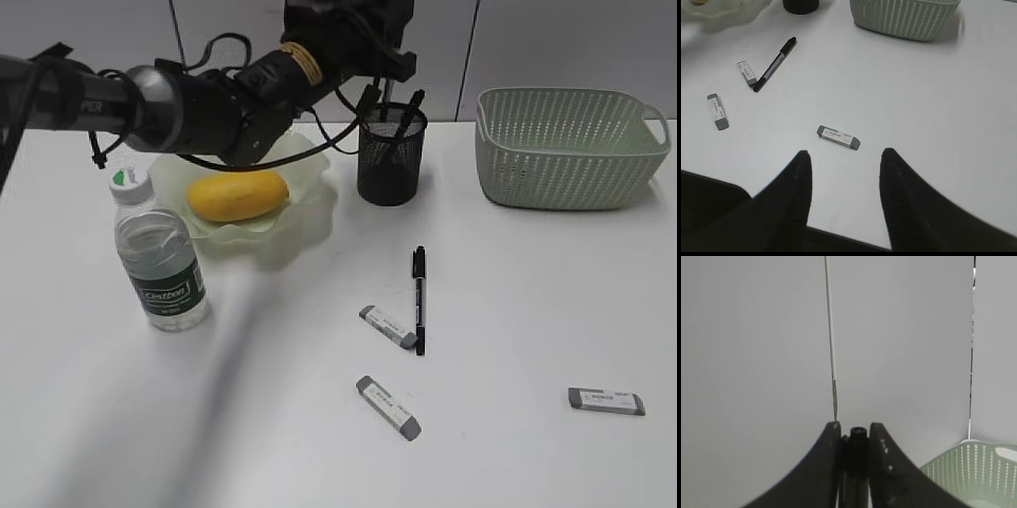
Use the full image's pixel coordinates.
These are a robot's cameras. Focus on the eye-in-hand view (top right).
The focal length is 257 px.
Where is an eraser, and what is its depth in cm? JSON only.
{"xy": [839, 136], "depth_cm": 35.8}
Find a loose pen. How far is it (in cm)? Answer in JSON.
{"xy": [776, 64], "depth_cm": 43.4}
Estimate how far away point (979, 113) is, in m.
0.399
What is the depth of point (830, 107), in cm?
39.4
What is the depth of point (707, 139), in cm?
35.7
